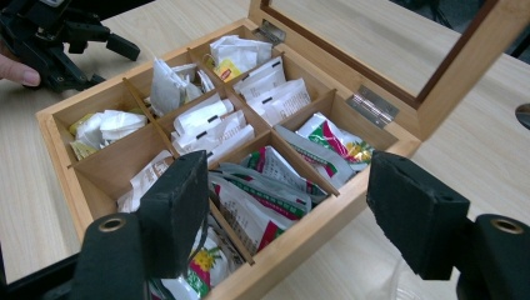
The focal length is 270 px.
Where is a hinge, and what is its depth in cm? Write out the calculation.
Position in the image: (366, 103)
Endpoints: (355, 94), (392, 121)
Apparent span = sqrt((392 - 355)^2 + (121 - 94)^2) = 46 px
Real span ≈ 3.7 cm
Distance = focal length * real span / apparent span = 270 * 3.7 / 46 = 21.7 cm
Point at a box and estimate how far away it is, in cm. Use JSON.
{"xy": [393, 118], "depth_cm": 21.3}
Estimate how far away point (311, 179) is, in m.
0.192
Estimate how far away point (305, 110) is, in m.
0.225
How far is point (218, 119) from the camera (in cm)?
24.0
